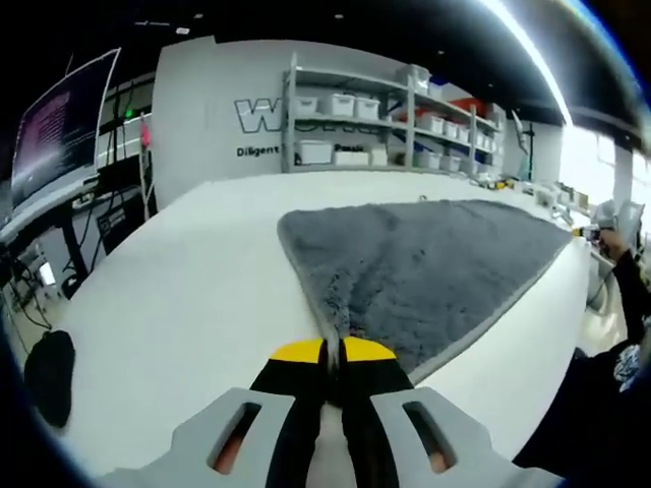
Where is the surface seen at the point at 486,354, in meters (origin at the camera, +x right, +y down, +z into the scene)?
(0.104, 0.074, 0.101)

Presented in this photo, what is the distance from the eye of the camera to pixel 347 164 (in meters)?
2.567

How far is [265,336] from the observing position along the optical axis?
0.427ft

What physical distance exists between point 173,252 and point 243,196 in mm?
339

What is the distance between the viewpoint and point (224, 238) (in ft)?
0.928

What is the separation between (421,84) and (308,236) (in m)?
3.178

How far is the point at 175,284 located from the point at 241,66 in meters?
3.004

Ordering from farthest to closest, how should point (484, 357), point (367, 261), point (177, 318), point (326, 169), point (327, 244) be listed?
point (326, 169) → point (327, 244) → point (367, 261) → point (177, 318) → point (484, 357)

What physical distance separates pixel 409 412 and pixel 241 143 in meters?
2.821

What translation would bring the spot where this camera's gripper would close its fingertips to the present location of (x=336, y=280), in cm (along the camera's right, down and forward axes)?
(0.8, -1.8, 6.1)

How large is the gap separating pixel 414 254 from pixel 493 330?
11.9 centimetres

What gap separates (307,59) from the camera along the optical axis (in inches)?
83.82

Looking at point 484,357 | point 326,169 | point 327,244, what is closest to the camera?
point 484,357

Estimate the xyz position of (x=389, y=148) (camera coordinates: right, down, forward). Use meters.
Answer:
(0.905, -1.427, 2.991)

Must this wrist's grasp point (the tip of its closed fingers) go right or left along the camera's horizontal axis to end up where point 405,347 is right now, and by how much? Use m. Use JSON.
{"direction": "right", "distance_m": 0.050}

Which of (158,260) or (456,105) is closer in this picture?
(158,260)

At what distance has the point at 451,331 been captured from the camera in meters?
0.124

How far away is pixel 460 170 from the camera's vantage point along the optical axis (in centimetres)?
320.4

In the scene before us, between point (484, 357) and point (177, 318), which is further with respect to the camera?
point (177, 318)

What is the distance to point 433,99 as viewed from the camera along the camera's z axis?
7.563 ft

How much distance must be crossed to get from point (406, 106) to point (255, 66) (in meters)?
2.311

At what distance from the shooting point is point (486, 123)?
283.6cm

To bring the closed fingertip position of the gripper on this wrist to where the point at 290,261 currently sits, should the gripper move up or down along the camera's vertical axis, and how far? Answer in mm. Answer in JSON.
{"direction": "up", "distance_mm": 30}

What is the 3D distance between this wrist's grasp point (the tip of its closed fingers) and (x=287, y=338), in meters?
0.028

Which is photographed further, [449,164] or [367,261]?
[449,164]

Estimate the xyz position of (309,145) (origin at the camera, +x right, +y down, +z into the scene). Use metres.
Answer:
(-0.224, -1.095, 2.272)

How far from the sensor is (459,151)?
3441mm
